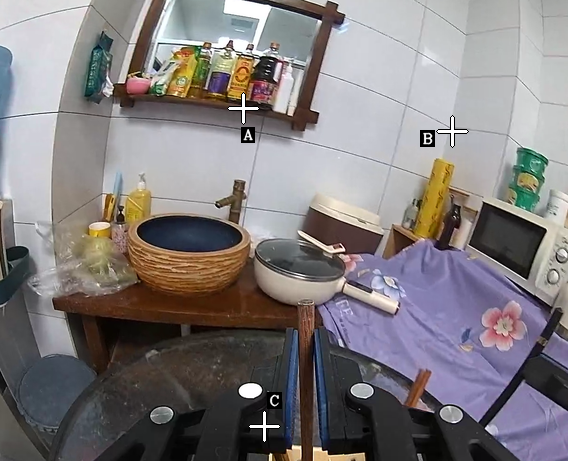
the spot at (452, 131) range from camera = 1198 mm
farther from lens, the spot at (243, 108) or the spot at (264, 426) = the spot at (243, 108)
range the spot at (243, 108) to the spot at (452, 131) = 1010 mm
